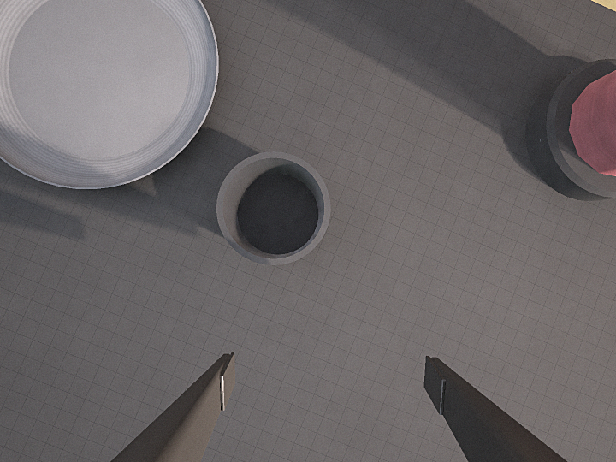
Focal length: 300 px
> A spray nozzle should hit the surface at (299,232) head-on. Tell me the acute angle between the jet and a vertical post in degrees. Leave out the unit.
0
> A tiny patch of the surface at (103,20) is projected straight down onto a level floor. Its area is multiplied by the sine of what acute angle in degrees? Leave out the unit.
90
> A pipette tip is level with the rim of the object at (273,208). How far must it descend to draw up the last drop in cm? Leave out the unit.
3.7
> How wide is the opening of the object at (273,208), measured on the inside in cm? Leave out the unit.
5.3
